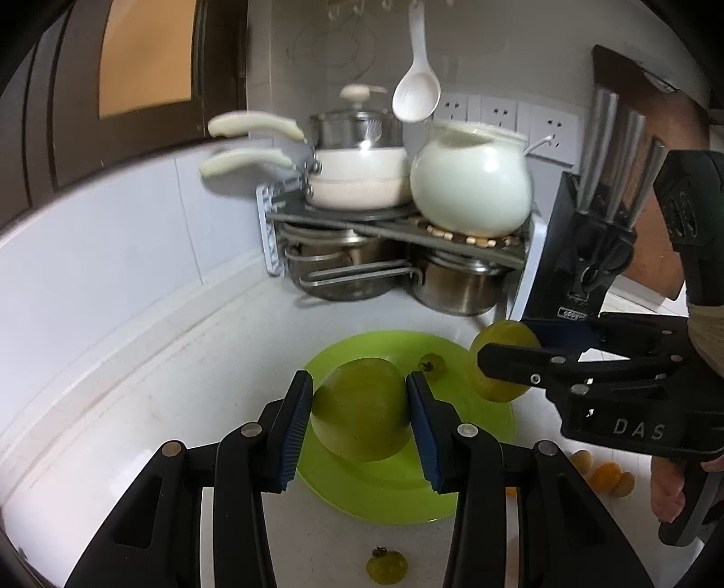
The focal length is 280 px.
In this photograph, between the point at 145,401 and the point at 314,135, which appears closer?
the point at 145,401

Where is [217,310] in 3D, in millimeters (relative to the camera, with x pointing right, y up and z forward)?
(-226, -7, 406)

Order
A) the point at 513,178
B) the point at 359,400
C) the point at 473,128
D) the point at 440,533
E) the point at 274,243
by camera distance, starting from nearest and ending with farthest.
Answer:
1. the point at 359,400
2. the point at 440,533
3. the point at 473,128
4. the point at 513,178
5. the point at 274,243

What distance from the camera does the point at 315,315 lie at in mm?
400

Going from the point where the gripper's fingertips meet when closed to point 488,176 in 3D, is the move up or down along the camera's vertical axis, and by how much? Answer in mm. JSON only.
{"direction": "up", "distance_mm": 166}

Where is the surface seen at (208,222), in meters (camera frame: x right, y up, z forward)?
(-0.225, 0.126, 0.360)

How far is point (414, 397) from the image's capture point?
10.4cm

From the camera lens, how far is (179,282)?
1.140 feet

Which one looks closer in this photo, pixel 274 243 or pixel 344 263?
pixel 344 263

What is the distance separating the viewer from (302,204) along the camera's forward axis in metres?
0.405

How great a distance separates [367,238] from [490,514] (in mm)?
339

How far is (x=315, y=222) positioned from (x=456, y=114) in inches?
12.23

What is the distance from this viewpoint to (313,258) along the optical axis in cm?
36.6

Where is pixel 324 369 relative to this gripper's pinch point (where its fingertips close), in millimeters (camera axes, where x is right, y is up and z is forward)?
(-37, -32, 159)

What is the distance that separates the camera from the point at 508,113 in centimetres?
32.5

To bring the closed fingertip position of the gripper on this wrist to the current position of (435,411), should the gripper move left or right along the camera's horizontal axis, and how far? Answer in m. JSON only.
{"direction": "right", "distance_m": 0.027}

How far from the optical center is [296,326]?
1.240ft

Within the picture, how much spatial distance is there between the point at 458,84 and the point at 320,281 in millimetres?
410

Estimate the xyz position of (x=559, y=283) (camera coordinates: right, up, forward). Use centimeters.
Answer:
(24.2, 2.8, 27.2)

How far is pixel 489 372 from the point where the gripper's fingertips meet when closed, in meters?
0.070

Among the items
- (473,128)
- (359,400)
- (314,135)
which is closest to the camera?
(359,400)

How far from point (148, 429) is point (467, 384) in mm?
357

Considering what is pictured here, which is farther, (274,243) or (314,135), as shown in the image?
(274,243)

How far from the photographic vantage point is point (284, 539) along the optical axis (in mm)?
155

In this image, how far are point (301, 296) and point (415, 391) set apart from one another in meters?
0.359

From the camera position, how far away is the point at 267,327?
1.227 feet

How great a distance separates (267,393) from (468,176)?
1.022ft
